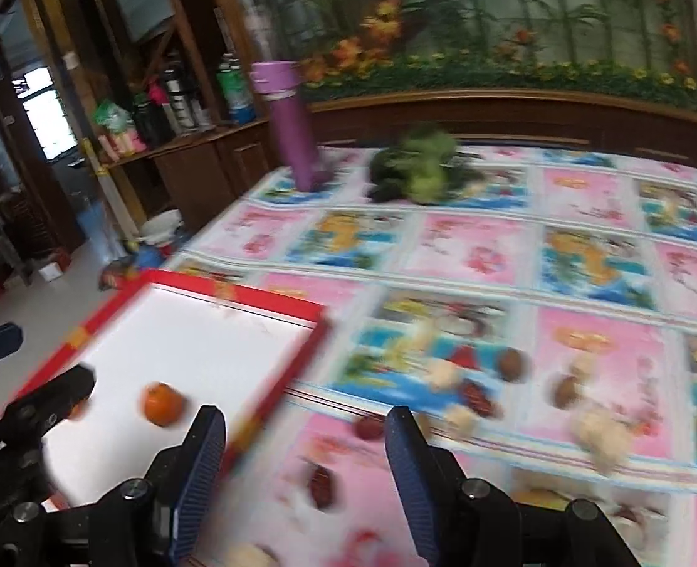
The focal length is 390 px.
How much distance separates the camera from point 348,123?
131.2cm

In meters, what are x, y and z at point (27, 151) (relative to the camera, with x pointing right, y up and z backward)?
(-2.796, 1.273, -2.405)

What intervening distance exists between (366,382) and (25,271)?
3.953m

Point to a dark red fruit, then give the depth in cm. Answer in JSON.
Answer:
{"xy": [321, 485], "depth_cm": 21.2}

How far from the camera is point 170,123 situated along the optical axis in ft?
5.155

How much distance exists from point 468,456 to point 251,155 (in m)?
1.500

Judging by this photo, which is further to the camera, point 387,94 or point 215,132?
point 215,132

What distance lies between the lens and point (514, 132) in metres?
1.098

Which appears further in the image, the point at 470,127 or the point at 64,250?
the point at 64,250

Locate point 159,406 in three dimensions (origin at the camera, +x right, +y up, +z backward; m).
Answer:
(-0.137, -0.088, -0.246)

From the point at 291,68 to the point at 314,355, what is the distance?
41.9 centimetres

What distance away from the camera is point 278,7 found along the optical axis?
1.177m

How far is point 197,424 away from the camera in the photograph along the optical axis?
97 millimetres

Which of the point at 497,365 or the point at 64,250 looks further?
the point at 64,250

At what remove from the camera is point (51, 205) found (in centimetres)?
272.6

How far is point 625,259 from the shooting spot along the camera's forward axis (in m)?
0.320

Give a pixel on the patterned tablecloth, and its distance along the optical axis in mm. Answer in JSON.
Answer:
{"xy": [591, 265], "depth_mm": 323}

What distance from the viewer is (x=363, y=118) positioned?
127.6cm

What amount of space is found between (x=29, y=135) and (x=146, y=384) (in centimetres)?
367.1
